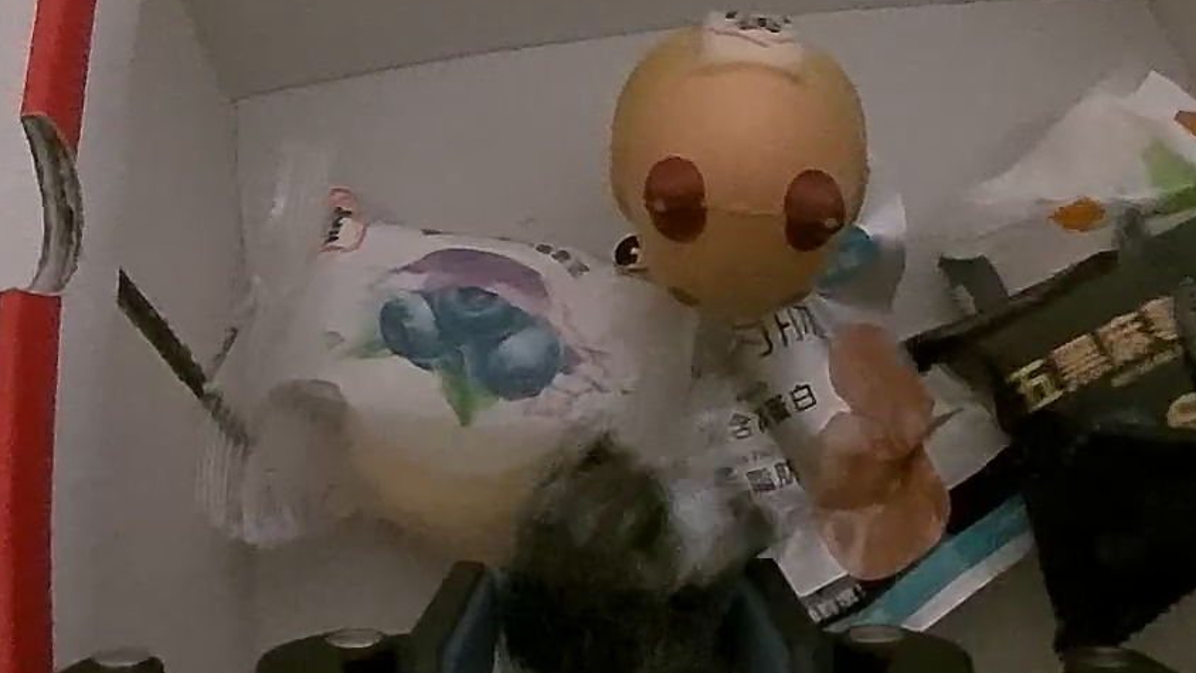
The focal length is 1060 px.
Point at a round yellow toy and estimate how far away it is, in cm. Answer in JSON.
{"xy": [737, 155], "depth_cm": 16.3}
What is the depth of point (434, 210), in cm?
24.6
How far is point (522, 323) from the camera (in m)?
0.184
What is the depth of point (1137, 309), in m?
0.178
